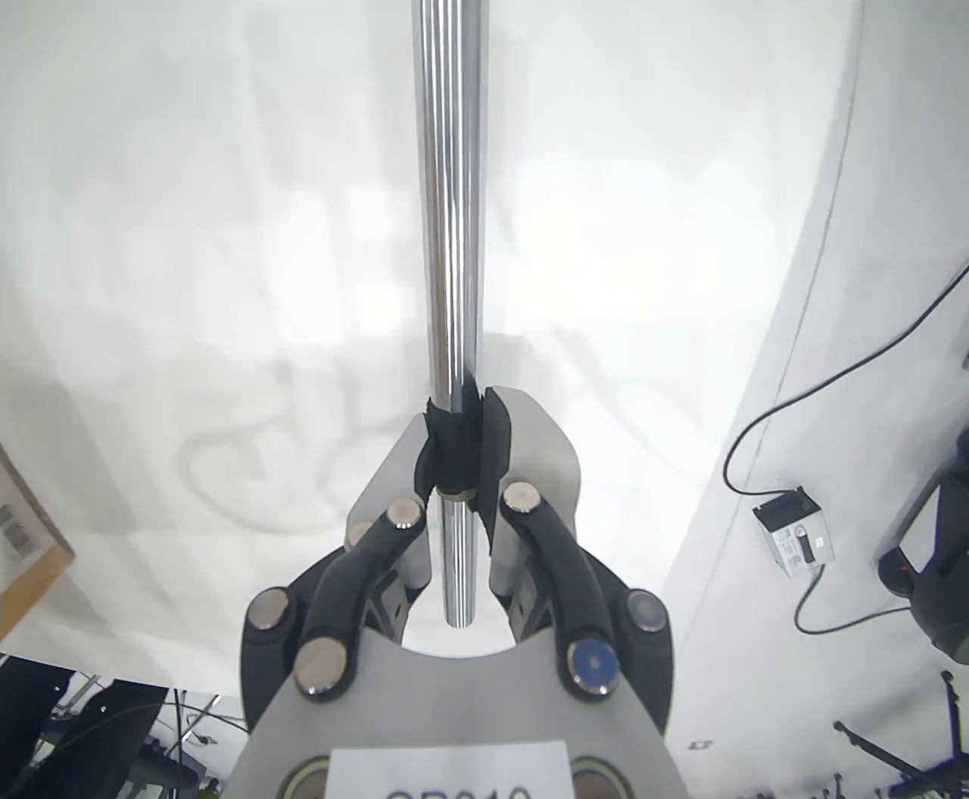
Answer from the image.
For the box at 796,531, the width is 13.6cm.
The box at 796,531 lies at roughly 80.4cm from the camera.
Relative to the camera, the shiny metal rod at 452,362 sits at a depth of 10.0cm.
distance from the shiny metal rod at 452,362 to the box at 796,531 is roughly 108.1cm
